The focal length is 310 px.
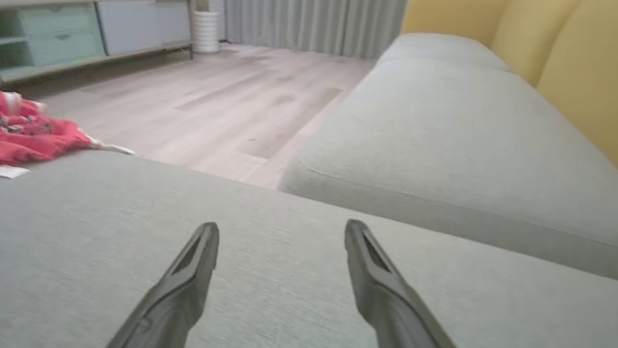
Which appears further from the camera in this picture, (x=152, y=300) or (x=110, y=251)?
(x=110, y=251)

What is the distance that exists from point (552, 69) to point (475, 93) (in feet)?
1.76

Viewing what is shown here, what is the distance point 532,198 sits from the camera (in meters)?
0.44

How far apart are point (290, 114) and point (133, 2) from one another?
1.46 m

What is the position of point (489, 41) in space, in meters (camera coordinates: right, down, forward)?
(1.207, -0.882, 2.295)

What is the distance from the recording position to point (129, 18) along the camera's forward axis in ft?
6.98

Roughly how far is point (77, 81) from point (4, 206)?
91.84 inches

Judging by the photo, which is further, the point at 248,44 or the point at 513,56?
the point at 248,44

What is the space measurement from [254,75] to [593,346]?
8.277ft

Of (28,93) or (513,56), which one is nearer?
(513,56)

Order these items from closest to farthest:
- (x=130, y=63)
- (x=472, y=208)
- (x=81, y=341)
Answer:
(x=81, y=341) → (x=472, y=208) → (x=130, y=63)

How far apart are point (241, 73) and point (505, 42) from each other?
1.75 meters

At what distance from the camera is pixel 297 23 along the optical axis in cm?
357.9

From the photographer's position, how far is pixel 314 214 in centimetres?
32.4

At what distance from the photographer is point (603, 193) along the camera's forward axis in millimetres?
470

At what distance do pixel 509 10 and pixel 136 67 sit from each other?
267.6 cm

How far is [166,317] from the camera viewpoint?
0.214 feet

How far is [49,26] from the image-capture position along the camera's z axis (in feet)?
5.45

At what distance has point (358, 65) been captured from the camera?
3.08 metres

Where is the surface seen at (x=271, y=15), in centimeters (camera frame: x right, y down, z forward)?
(-43.1, -175.7, 363.4)

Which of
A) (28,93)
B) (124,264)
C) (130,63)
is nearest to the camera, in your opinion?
(124,264)

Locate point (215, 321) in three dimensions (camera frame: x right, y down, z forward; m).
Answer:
(-0.059, 0.094, 0.186)

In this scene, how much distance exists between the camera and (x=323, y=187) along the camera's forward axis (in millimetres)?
483
